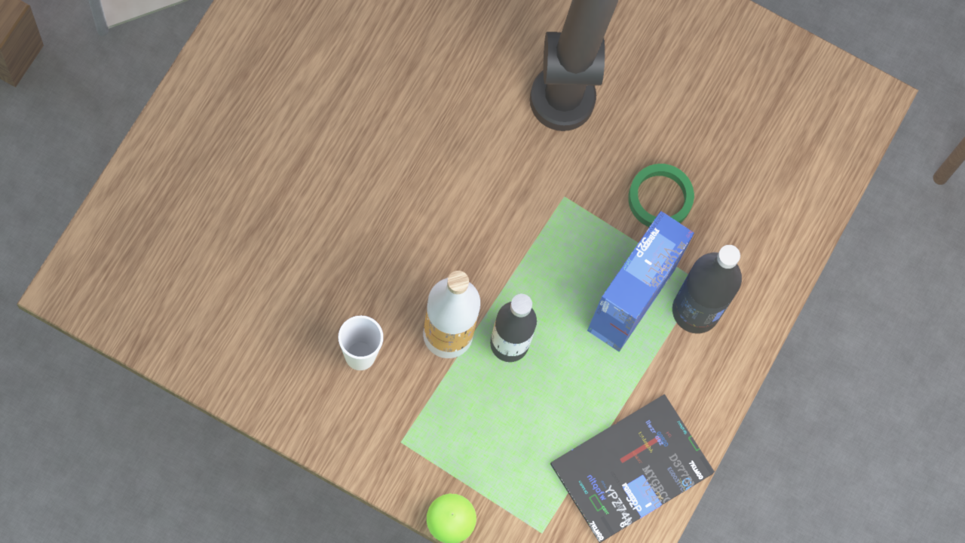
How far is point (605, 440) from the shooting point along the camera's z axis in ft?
10.889

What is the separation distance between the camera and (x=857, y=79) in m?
3.524

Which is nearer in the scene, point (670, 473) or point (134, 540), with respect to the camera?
point (670, 473)

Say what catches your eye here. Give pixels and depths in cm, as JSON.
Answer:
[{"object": "bottle", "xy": [451, 316], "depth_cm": 315.6}]

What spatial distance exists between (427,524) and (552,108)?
0.680 metres

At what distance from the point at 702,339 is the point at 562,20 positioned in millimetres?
564

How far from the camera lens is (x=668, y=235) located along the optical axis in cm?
321.8

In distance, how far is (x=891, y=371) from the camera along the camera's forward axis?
411.8 cm

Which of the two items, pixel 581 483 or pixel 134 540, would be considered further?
pixel 134 540

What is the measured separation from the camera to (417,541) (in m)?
3.974

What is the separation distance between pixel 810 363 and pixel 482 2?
1.044 m

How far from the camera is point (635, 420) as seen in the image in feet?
10.927

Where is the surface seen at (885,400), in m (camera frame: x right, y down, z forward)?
(0.751, 0.240, 4.102)

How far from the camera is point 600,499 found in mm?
3294

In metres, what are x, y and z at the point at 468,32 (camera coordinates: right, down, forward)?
(-0.022, -0.381, 3.504)

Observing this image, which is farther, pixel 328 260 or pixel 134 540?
pixel 134 540

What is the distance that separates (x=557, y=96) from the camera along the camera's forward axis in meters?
3.391

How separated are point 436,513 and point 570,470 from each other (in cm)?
22.1
